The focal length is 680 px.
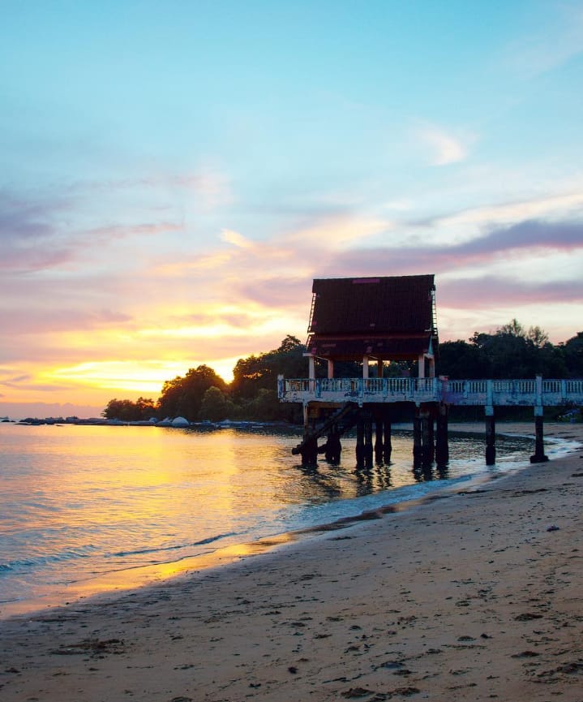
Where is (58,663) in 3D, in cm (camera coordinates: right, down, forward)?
(-276, 371, 811)

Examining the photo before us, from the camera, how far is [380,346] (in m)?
38.6

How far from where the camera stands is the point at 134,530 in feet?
68.5

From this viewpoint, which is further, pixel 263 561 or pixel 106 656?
pixel 263 561

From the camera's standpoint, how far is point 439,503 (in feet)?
72.7

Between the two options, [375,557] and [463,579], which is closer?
[463,579]

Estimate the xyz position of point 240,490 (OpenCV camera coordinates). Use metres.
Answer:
(-2.31, 6.30, 30.86)

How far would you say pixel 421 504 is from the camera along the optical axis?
22.8 meters

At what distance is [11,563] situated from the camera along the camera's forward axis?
1608 cm

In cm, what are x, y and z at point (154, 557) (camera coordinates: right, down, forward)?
(-329, 496, 1638)

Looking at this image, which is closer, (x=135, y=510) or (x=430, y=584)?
(x=430, y=584)

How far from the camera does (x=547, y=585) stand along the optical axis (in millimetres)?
9203

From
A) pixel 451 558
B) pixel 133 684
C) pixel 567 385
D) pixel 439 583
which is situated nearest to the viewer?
pixel 133 684

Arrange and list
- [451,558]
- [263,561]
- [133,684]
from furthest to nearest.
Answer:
1. [263,561]
2. [451,558]
3. [133,684]

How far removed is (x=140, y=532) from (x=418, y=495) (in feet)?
36.6

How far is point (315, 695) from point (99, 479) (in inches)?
1382

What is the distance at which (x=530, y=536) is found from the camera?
13227 mm

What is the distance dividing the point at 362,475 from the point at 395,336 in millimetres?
8326

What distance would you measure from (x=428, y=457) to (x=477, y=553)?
25988 mm

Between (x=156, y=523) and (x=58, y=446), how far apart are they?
6109 cm

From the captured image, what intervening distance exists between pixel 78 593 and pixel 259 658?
6.48m

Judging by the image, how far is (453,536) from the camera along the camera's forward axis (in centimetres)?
1473

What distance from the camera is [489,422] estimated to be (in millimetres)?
36500
